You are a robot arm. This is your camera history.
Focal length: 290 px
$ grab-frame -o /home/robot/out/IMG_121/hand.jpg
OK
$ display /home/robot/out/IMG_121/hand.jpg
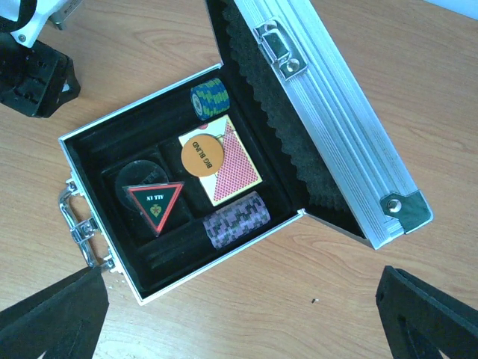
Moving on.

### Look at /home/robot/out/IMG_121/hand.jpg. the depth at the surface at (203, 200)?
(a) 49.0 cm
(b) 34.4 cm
b

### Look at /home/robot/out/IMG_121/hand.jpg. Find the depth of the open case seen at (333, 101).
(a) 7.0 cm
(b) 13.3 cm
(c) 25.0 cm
b

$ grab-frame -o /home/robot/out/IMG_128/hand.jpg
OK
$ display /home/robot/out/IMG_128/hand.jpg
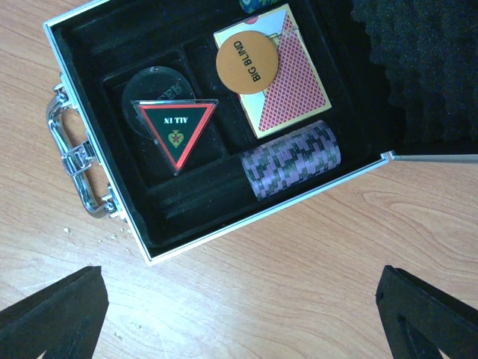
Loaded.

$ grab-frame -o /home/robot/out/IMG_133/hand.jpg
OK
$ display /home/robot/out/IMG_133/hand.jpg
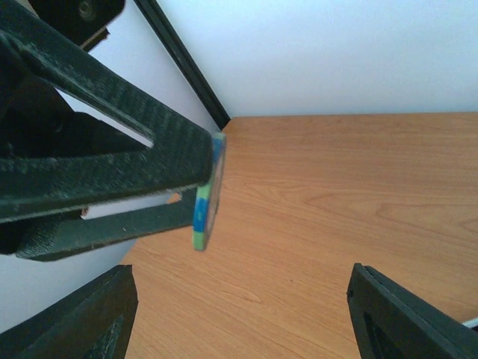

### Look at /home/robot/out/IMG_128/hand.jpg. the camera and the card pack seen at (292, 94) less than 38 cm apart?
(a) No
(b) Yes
b

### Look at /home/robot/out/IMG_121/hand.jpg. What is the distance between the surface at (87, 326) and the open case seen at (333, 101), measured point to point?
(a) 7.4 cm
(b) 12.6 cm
b

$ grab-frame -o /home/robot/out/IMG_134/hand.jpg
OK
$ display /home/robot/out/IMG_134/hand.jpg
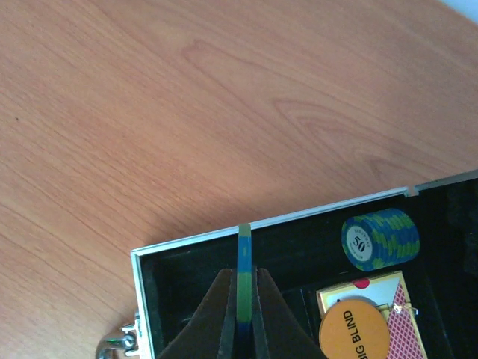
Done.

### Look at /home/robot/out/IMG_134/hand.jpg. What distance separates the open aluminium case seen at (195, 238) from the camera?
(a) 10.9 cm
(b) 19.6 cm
b

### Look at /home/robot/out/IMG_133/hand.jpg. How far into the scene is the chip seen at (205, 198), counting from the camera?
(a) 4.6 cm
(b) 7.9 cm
b

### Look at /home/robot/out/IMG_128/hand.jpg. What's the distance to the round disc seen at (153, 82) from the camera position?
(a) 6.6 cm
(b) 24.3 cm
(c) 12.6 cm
b

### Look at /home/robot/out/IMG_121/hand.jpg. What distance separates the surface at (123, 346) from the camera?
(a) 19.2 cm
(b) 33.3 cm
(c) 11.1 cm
b

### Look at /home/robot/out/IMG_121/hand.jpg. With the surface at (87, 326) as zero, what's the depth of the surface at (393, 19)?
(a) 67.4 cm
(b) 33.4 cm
b

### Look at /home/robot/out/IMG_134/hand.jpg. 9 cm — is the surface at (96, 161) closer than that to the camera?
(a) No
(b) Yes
a

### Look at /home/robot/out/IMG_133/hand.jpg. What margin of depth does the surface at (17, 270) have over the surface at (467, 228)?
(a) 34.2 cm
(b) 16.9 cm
b

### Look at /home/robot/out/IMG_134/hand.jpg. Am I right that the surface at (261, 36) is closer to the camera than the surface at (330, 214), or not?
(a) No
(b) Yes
a

